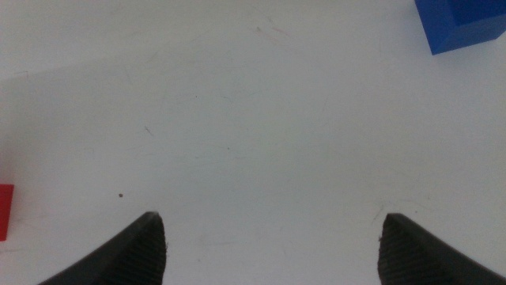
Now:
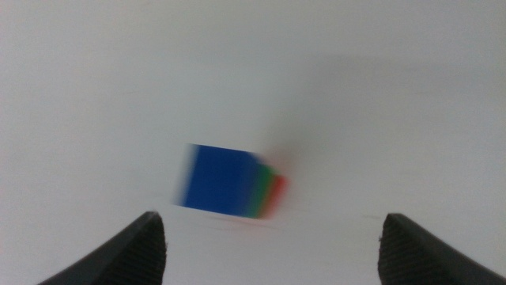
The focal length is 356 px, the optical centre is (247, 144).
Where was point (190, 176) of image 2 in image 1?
out of view
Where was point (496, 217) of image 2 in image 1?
[250, 143]
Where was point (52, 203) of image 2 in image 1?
out of view
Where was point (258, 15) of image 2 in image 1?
out of view
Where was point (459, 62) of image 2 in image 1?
out of view
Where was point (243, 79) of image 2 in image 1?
out of view
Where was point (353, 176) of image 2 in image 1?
[94, 150]
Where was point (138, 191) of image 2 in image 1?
out of view
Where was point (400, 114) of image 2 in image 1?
[130, 61]
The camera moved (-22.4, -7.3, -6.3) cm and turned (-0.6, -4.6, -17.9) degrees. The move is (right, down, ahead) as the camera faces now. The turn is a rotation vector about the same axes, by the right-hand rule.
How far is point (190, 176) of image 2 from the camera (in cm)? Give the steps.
Same point in image 1: out of view, so can't triangulate
Depth ≈ 28.6 cm
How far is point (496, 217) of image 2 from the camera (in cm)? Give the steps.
Same point in image 1: (250, 143)
Lens distortion: small
With the camera's turn undone = (250, 143) rotated by (0.6, 4.6, 17.9) degrees = (279, 145)
Disparity in x = 279 − 496 = -217 px
Pixels from centre = 279 − 247 = 32 px
Depth = (focal length × move right − pixels from centre × move ahead) ÷ disparity = (356 × (-22.4) − 32 × (-6.3)) ÷ (-217) = (-7974.4 − (-201.6)) ÷ (-217) = -7772.8 ÷ (-217) = 35.8 cm
